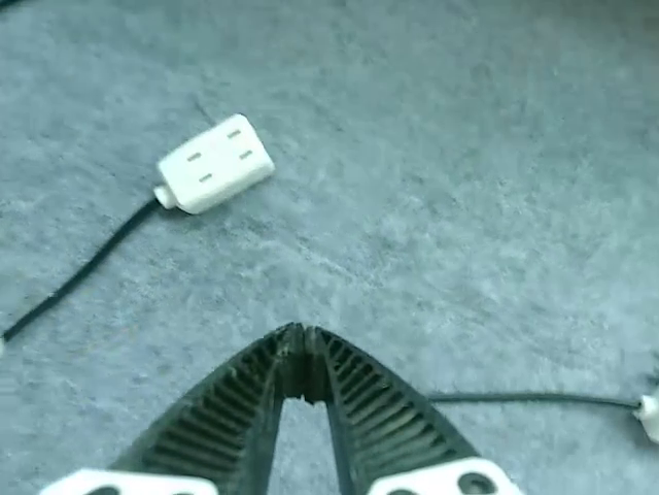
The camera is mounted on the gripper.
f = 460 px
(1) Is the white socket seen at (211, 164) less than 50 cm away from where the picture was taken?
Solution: yes
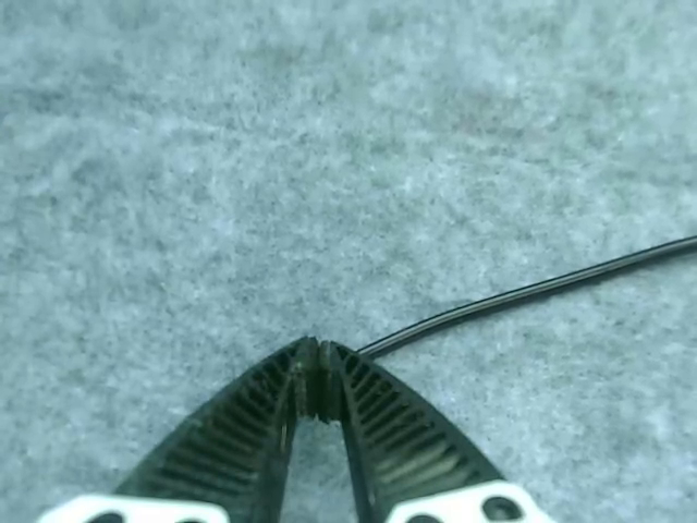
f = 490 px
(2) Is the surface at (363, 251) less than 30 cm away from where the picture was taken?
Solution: yes
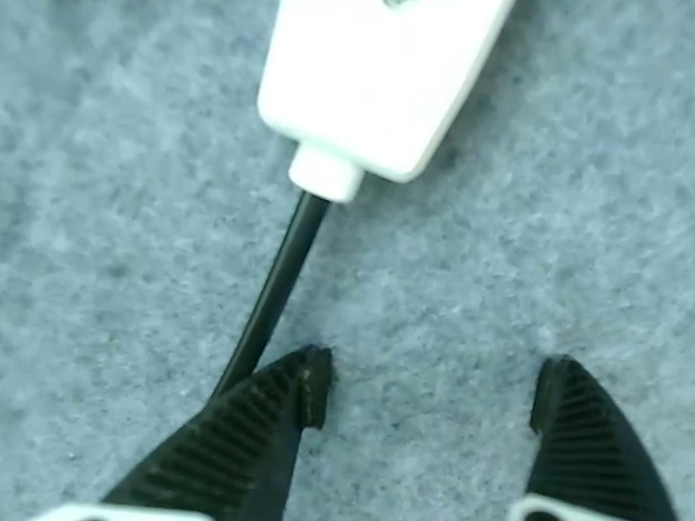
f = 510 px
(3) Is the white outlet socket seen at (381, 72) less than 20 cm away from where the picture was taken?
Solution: yes
